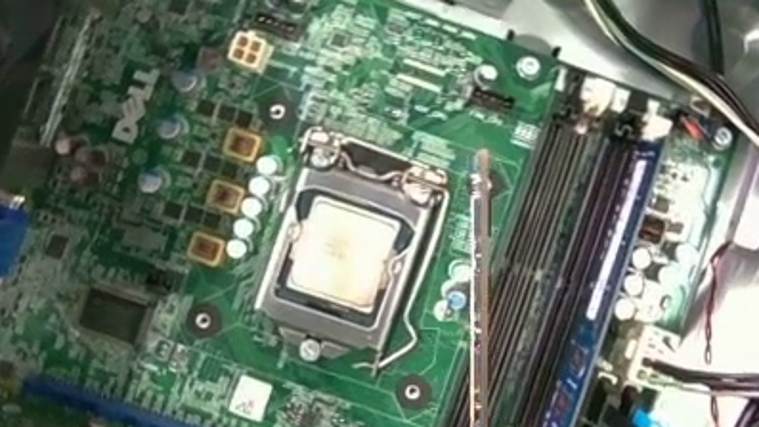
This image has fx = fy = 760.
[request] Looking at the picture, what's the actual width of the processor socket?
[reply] 4.9 cm.
